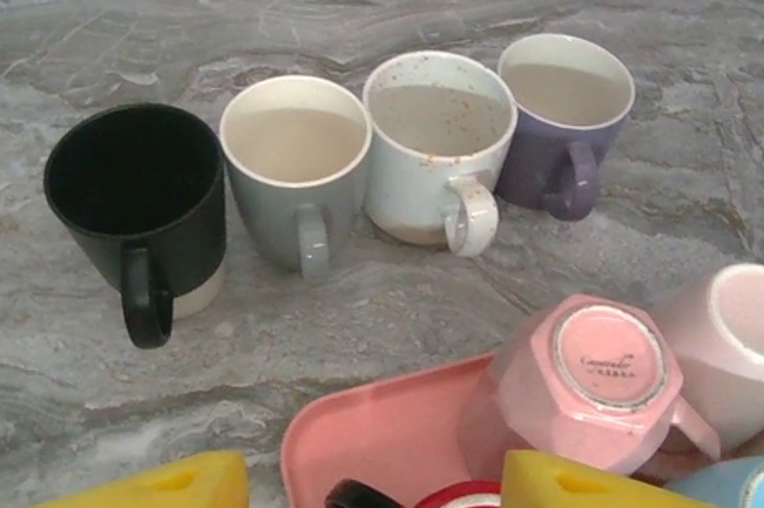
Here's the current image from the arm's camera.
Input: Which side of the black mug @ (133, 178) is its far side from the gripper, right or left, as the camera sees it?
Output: left
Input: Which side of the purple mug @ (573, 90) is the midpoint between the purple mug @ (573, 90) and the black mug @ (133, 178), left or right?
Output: left
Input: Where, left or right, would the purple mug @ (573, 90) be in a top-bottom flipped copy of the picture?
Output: right
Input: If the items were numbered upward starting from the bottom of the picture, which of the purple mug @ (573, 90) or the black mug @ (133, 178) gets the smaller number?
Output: the black mug
